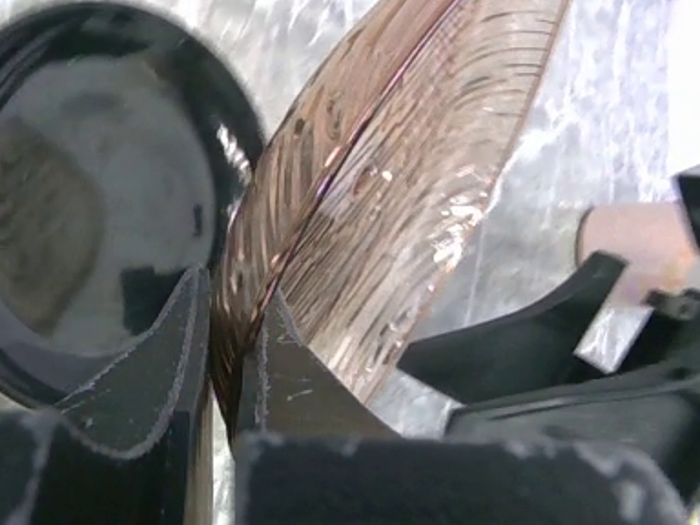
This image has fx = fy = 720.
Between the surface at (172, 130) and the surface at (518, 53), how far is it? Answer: 0.14 metres
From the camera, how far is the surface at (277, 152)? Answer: 0.13 metres
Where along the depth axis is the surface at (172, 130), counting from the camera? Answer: 0.28 metres
